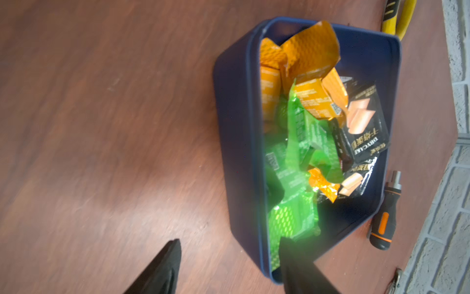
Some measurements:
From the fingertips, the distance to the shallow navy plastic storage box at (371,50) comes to 221 mm.
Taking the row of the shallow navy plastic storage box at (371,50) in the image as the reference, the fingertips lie below it.
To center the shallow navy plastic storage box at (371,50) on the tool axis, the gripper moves 146 mm to the right and 97 mm up.
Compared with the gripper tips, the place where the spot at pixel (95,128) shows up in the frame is higher.
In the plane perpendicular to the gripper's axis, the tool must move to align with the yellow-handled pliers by 230 mm to the right and 128 mm up.
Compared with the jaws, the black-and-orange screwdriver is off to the right.
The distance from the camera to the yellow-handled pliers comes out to 238 mm.
